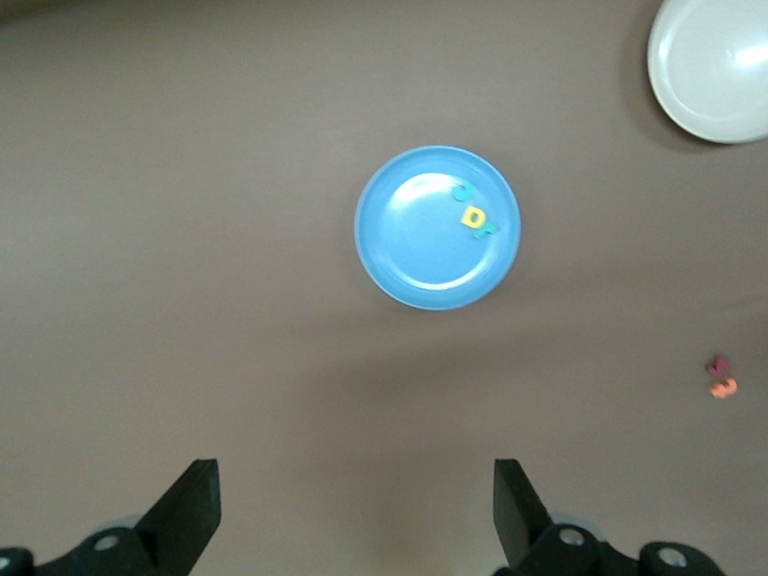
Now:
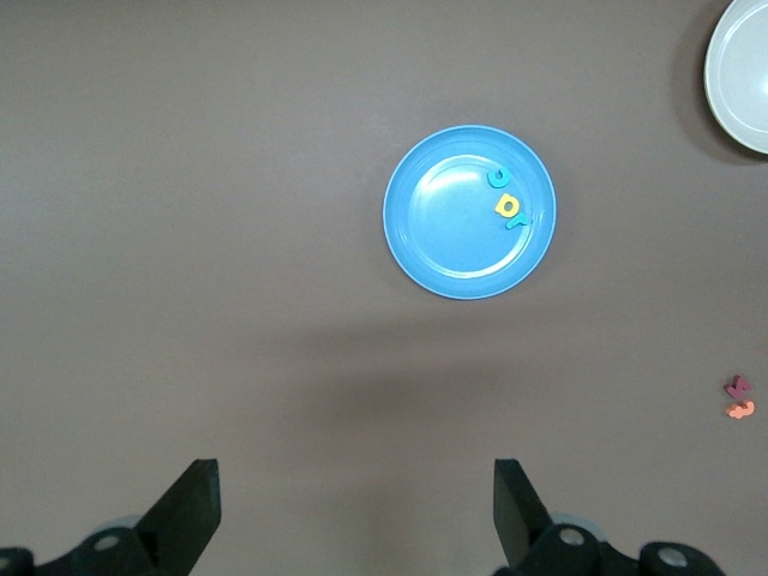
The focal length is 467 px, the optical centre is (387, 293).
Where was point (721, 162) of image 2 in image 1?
[678, 152]
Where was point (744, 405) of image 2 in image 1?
[726, 383]
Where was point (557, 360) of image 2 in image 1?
[538, 357]
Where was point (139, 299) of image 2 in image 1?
[144, 337]
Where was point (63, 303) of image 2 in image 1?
[77, 347]
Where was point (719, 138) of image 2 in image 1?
[671, 129]
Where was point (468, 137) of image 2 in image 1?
[428, 156]
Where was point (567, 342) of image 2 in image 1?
[545, 339]
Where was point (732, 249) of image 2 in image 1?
[698, 234]
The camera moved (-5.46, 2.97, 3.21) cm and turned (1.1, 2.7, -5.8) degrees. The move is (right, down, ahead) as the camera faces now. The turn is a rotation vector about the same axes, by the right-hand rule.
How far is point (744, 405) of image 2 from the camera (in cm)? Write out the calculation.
In image 1: (726, 383)
Lens distortion: small
Without the rotation = (726, 383) rotated by (-1.1, -2.7, 5.8) degrees = (684, 421)
Shift in x = 684 − 744 = -60 px
Pixels from centre = 684 − 387 = 297 px
Depth = (focal length × move right − pixels from centre × move ahead) / shift = (467 × (-5.46) − 297 × 3.21) / (-60) = (-2549.82 − 953.37) / (-60) = -3503.19 / (-60) = 58.4 cm
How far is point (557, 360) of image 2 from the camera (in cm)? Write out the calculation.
In image 1: (538, 357)
Lens distortion: small
Without the rotation = (538, 357) rotated by (-1.1, -2.7, 5.8) degrees = (507, 379)
Shift in x = 507 − 557 = -50 px
Pixels from centre = 507 − 387 = 120 px
Depth = (focal length × move right − pixels from centre × move ahead) / shift = (467 × (-5.46) − 120 × 3.21) / (-50) = (-2549.82 − 385.2) / (-50) = -2935.02 / (-50) = 58.7 cm
